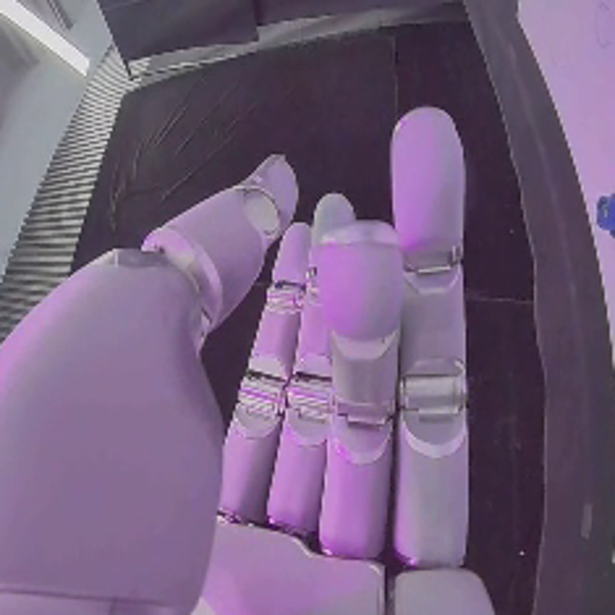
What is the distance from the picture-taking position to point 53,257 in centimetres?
114.8

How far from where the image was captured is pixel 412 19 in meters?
1.104

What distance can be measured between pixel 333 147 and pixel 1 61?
2008mm

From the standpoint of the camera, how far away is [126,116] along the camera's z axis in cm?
129.3

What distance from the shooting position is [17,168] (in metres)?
1.426

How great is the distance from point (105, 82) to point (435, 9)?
1509 mm

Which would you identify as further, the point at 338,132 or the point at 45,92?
the point at 45,92

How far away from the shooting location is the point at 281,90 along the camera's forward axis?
3.626ft

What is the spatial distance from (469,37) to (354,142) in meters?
0.551

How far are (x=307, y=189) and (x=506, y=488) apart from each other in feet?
2.441

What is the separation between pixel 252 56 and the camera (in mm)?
1205

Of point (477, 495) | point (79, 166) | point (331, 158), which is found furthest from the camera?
point (79, 166)

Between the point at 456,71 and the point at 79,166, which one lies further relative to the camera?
the point at 79,166

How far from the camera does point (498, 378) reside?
75.6 centimetres

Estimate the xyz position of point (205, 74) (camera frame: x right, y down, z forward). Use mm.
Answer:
(-358, -734, 1235)

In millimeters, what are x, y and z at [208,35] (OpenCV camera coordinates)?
(-306, -783, 1095)

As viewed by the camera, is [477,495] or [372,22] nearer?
[477,495]

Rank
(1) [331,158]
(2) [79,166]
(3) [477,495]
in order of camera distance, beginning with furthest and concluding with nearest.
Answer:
(2) [79,166]
(1) [331,158]
(3) [477,495]

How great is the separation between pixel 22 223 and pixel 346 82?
1.617 metres

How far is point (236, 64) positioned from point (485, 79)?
856 mm

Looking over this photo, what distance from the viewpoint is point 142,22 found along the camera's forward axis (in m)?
1.006

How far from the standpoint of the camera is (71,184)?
1.258m

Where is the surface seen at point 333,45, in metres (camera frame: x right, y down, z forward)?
(0.127, -0.711, 1.125)
